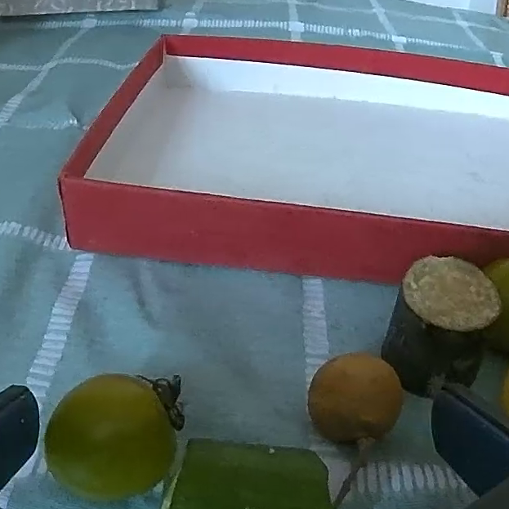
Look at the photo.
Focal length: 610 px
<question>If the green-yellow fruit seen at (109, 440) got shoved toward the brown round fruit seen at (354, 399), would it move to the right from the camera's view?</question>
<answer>yes</answer>
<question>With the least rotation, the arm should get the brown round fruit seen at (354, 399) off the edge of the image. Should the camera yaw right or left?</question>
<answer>left</answer>
